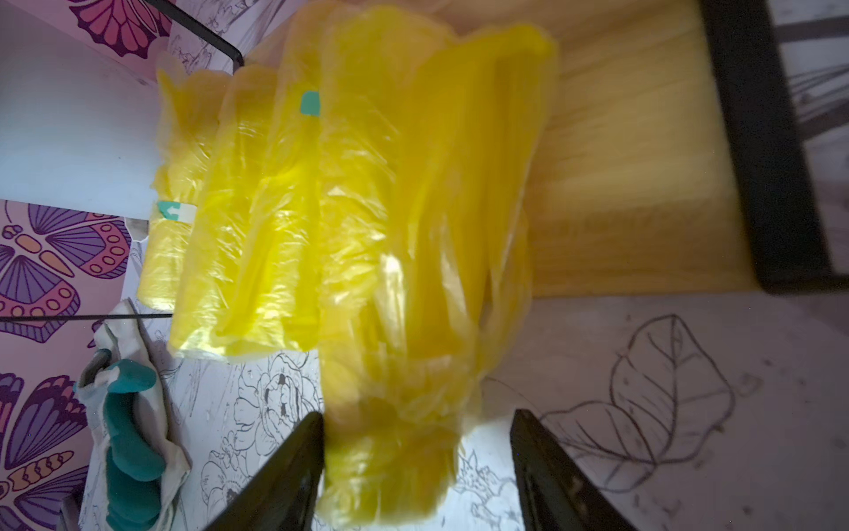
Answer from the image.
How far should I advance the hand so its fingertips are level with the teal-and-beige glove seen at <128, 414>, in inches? 4.7
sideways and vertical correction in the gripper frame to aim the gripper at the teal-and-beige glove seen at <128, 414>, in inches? left 10.4, down 5.9
